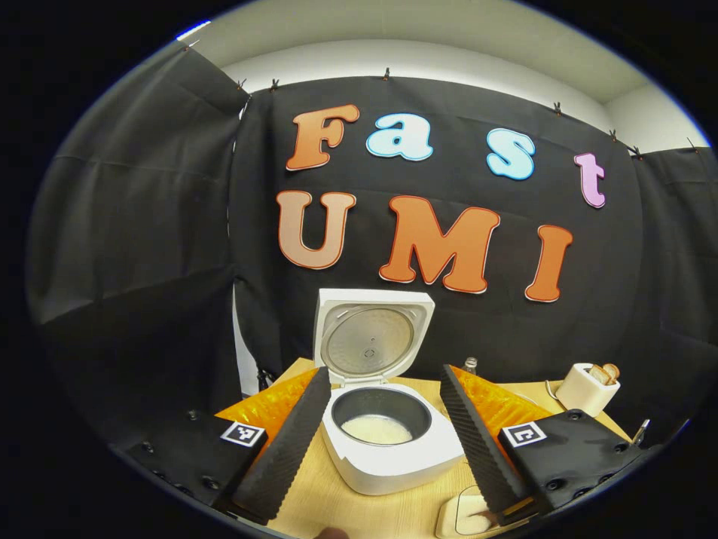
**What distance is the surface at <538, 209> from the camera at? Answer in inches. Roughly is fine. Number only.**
24

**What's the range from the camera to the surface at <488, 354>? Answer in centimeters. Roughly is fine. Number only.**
71

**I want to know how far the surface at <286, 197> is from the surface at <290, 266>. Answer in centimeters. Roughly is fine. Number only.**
28

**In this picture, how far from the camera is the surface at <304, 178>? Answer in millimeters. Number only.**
771

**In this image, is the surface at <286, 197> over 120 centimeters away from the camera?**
Nope.

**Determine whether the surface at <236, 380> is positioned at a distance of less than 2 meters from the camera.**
Yep.

